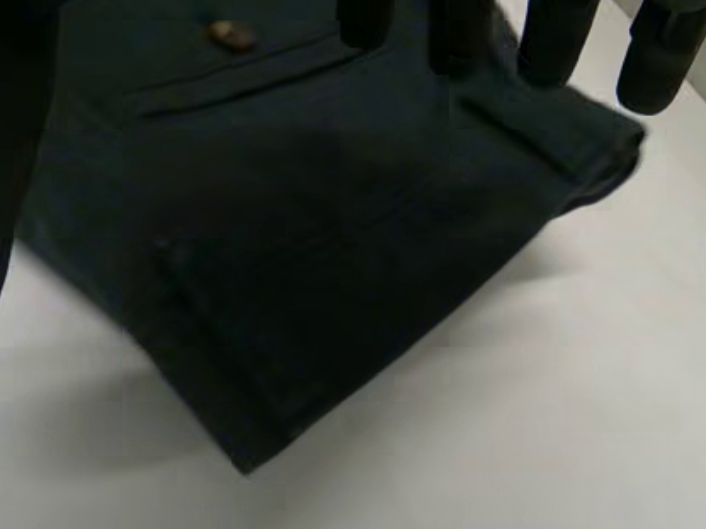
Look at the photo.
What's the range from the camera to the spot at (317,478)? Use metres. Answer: 0.20 metres
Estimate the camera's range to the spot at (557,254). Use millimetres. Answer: 332 millimetres
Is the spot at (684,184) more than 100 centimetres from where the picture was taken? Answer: no
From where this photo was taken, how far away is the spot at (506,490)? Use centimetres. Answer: 23 centimetres
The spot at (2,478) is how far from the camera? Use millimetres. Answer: 171 millimetres
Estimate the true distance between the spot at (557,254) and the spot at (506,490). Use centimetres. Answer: 14 centimetres
